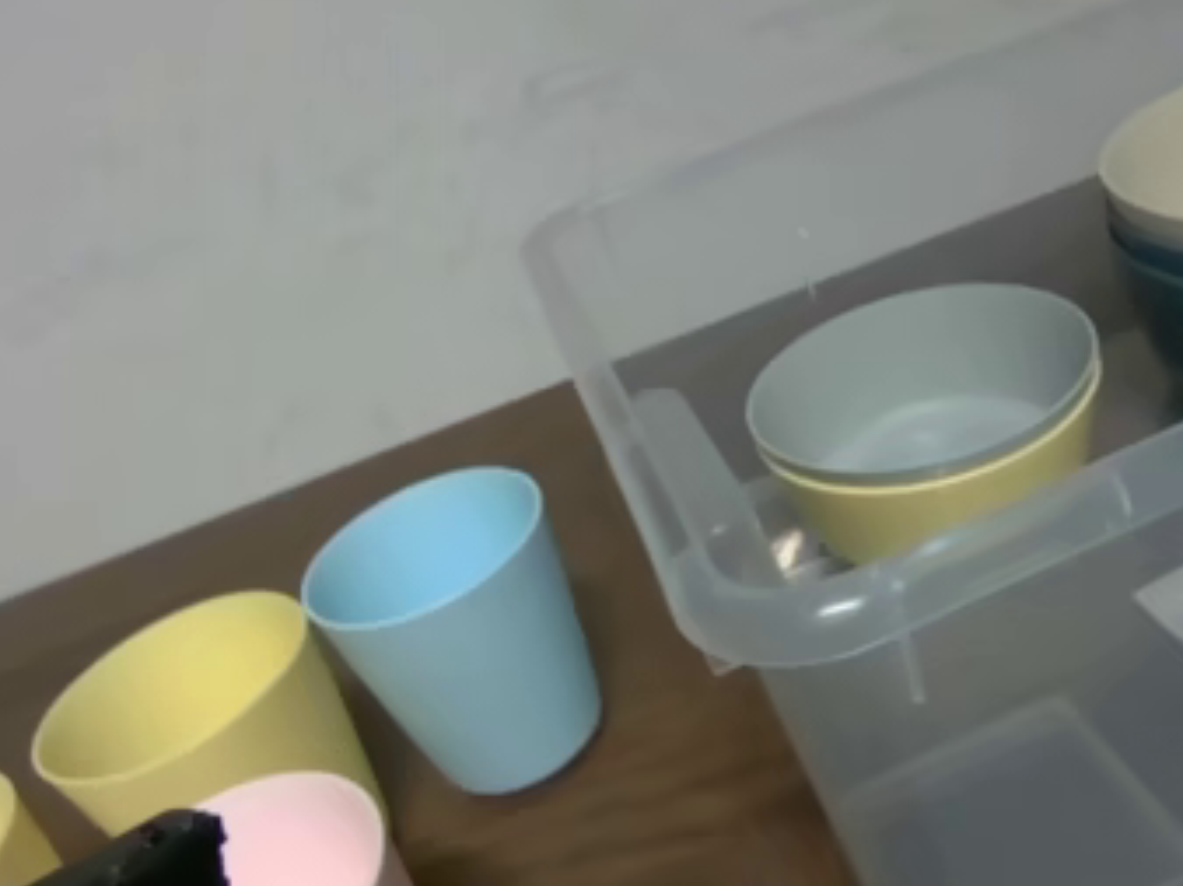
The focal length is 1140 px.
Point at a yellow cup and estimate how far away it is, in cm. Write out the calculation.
Location: (155, 705)
Opposite edges: (36, 733), (333, 688)
Size in the image = sqrt((333 - 36)^2 + (733 - 688)^2) = 300 px
True size ≈ 8.2 cm
Depth = focal length * true size / size in the image = 1140 * 8.2 / 300 = 31.2 cm
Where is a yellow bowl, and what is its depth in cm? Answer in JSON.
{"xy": [869, 523], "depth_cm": 35.8}
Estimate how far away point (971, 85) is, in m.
0.430
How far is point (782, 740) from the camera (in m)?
0.351
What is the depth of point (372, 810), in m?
0.245
